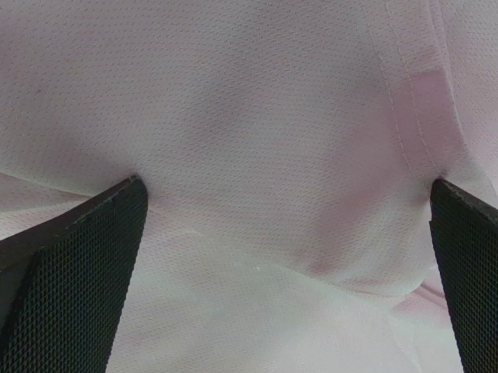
<question>From where this photo was taken, how far away is the pink cloth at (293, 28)? Use a full sentence.</question>
<answer>The z-distance from the camera to the pink cloth is 13.7 centimetres.</answer>
<question>What's the left-right separation from the fingertips to the pink cloth? Use a full sentence.</question>
<answer>The lateral shift required before the jaws line up with the pink cloth is 0.2 centimetres right.</answer>
